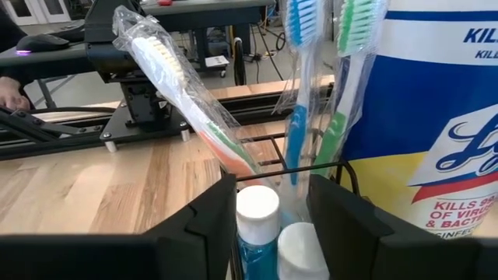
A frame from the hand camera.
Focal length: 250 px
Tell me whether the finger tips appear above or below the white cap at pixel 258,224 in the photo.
The finger tips appear above the white cap at pixel 258,224 in the photo.
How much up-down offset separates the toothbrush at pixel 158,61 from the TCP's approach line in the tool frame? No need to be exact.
Estimate: 5 cm up.
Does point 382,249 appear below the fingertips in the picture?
Yes.
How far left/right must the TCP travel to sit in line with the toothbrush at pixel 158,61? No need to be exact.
6 cm left, roughly.
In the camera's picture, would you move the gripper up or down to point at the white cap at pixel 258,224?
Go down.
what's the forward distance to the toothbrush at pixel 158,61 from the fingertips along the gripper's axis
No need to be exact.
Still 4 cm.
